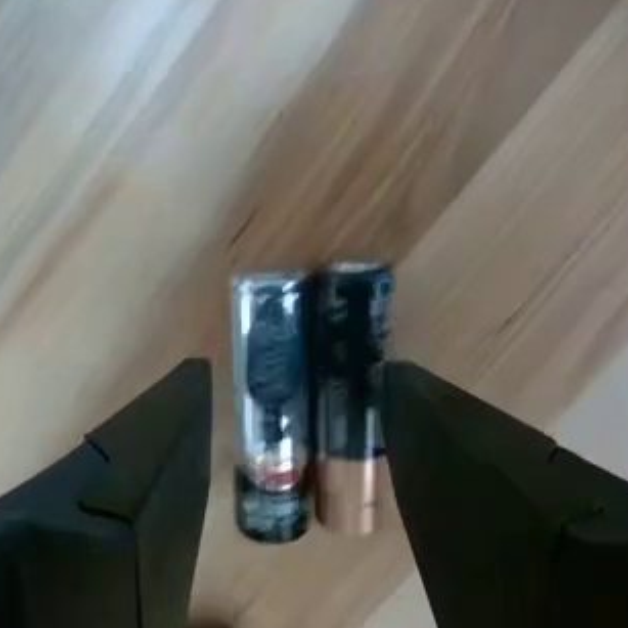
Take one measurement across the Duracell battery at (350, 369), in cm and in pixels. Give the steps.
Physical size ≈ 5.0 cm
Edges: (345, 532), (354, 264)
Size in the image = √((354 - 345)² + (532 - 264)²) = 268 px
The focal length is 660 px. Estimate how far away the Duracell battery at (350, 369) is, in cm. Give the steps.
Distance = focal length × physical size / size in the image = 660 × 5.0 / 268 = 12.3 cm
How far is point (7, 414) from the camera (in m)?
0.129
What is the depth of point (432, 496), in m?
0.084
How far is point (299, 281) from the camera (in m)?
0.115
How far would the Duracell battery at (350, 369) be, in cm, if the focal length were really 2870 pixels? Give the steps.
Distance = focal length × physical size / size in the image = 2870 × 5.0 / 268 = 53.5 cm
